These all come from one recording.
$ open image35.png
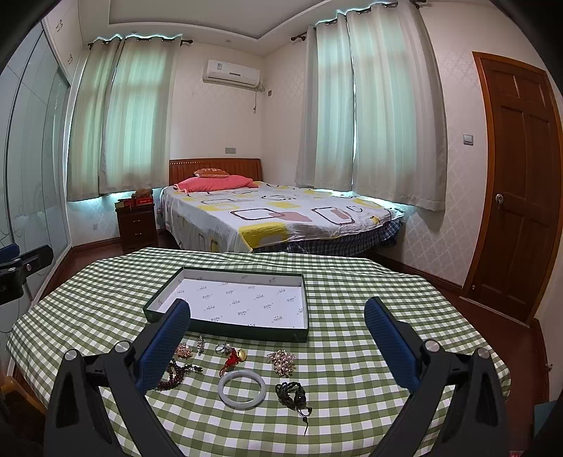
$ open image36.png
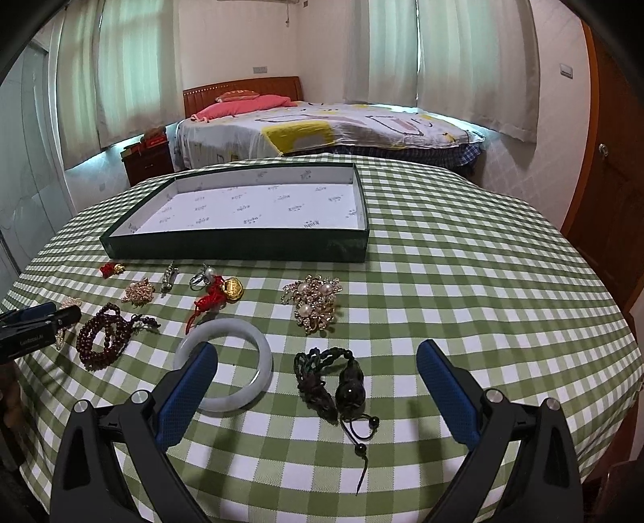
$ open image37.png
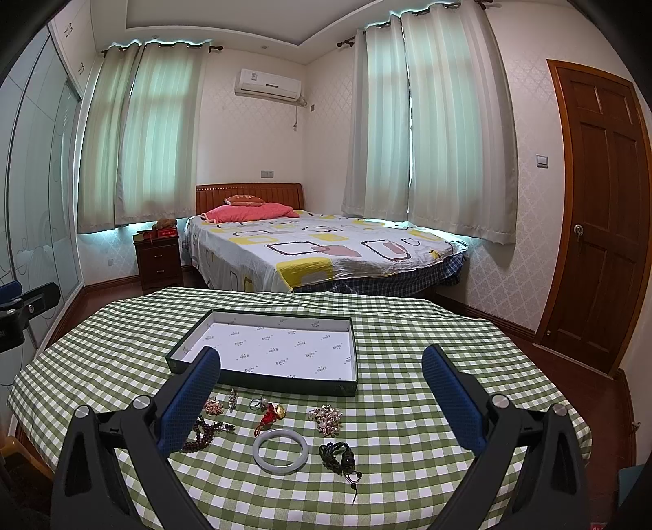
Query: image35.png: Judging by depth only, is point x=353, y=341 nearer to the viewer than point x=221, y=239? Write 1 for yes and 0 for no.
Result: 1
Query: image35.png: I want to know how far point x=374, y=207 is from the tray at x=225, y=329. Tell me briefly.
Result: Approximately 60.3 in.
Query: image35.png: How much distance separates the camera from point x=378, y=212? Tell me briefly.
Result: 57.7 in, roughly.
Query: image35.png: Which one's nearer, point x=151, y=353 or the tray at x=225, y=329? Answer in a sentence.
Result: The nearer one is point x=151, y=353.
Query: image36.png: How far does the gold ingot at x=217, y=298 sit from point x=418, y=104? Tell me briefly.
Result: 75.8 in or so.
